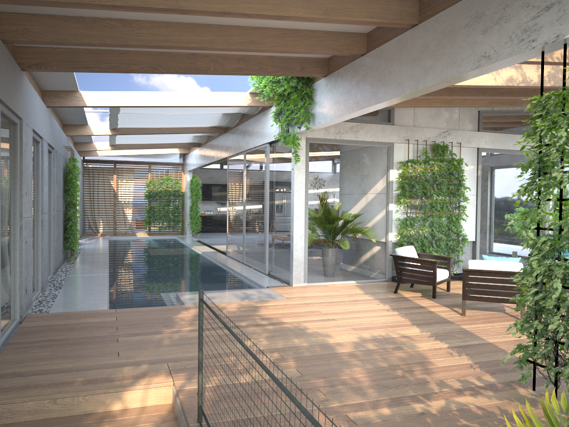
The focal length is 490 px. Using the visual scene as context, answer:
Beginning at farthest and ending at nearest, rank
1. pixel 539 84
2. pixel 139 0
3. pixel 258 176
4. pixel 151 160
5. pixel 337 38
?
pixel 151 160 → pixel 258 176 → pixel 539 84 → pixel 337 38 → pixel 139 0

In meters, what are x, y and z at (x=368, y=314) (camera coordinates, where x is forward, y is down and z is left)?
(6.61, 1.36, -1.12)

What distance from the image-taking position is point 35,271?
25.2 feet

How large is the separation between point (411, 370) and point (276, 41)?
397cm

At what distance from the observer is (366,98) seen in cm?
628

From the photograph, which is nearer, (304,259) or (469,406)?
(469,406)

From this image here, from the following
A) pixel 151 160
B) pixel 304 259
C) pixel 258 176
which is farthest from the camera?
pixel 151 160

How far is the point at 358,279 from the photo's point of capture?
9.27 metres

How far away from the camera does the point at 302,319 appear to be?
6313mm

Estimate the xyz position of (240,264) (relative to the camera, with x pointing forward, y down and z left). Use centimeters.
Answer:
(1189, 123, 105)

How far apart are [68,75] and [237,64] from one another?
2.76 m

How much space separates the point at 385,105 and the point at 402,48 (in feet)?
2.59

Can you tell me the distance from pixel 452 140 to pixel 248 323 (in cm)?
605

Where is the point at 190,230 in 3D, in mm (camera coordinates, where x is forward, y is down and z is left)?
(20267, 697, 3851)

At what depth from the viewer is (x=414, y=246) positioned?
367 inches

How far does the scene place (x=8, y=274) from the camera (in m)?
5.60

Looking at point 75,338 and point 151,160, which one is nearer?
point 75,338

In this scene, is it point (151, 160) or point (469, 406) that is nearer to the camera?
point (469, 406)

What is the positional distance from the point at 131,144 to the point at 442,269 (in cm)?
1227

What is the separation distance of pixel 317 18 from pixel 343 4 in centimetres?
32

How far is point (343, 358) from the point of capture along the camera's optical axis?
4.75 m

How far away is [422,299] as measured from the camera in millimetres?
7726

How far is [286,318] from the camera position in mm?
6330
